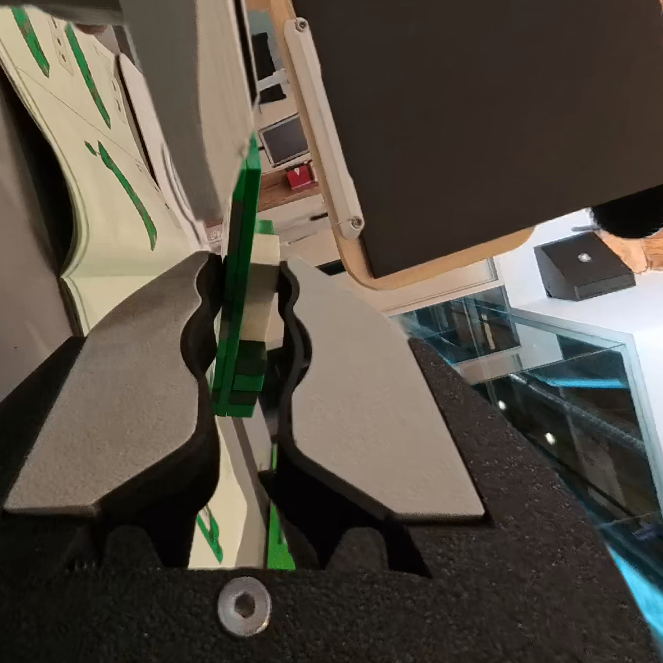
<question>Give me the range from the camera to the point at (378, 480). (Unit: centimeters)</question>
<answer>about 7.1 centimeters</answer>
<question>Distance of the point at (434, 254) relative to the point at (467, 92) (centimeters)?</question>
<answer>about 17.3 centimeters</answer>
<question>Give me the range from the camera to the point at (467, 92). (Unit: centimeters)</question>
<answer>about 48.7 centimeters</answer>
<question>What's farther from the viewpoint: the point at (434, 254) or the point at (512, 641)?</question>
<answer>the point at (434, 254)</answer>
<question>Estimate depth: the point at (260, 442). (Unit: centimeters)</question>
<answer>about 54.4 centimeters</answer>
